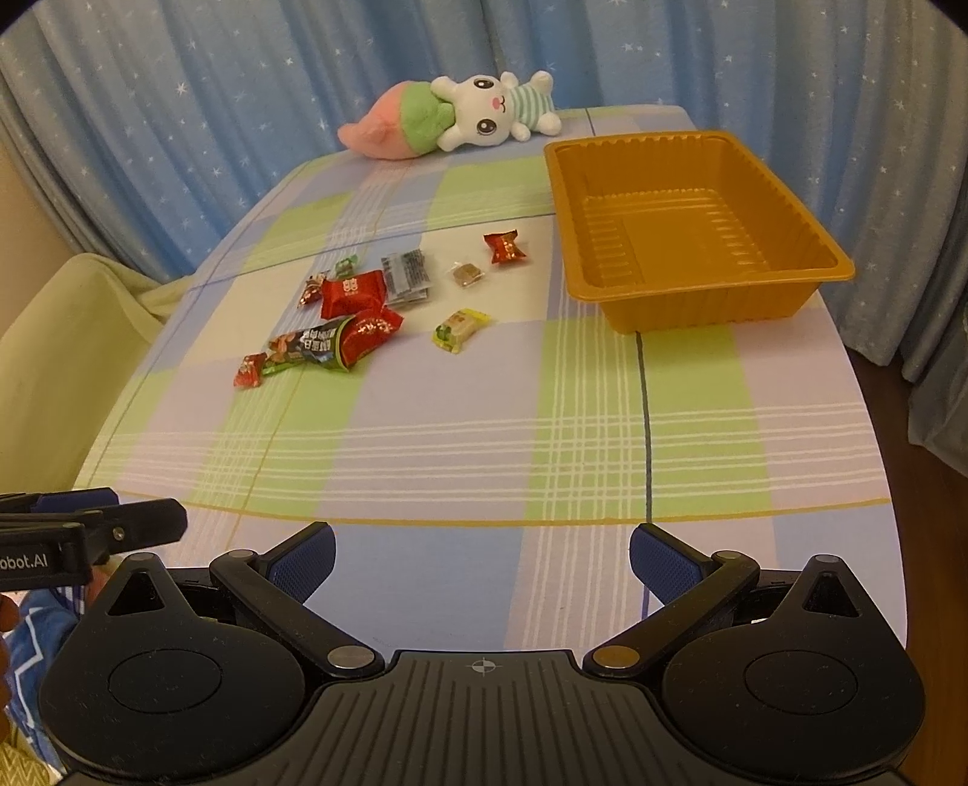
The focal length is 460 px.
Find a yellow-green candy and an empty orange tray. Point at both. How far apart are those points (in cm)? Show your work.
Yellow-green candy: at (458, 328), depth ≈ 36.2 cm
Empty orange tray: at (714, 309), depth ≈ 28.7 cm
Gap in the image plane ≈ 18.4 cm
Depth gap = 36.2 - 28.7 = 7.5 cm
Total distance = sqrt(gap in the image plane^2 + depth gap^2) = sqrt(18.4^2 + 7.5^2) = 19.9 cm
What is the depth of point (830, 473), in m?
0.22
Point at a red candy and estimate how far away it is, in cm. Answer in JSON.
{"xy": [506, 246], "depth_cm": 40.9}
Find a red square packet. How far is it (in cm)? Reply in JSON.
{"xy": [353, 294], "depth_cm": 41.2}
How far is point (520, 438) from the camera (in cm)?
29.9
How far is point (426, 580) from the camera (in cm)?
25.6
